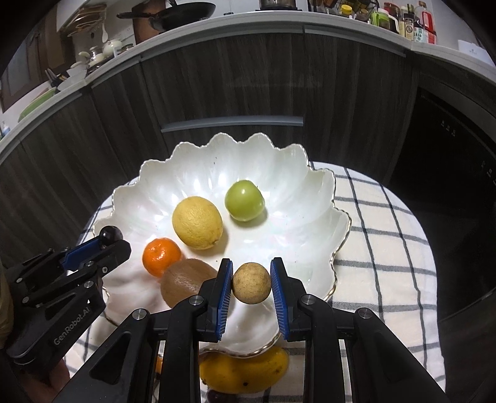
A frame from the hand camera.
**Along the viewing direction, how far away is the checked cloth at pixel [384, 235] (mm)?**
approximately 214 millimeters

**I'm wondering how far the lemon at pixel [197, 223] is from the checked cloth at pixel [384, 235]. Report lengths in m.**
approximately 0.238 meters

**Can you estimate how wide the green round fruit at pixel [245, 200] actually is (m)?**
approximately 0.044 meters

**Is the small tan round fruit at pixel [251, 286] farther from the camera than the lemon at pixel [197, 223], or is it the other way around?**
the lemon

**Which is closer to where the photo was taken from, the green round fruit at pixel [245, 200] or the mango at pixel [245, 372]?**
the mango

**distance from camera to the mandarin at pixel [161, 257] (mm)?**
approximately 181 millimeters

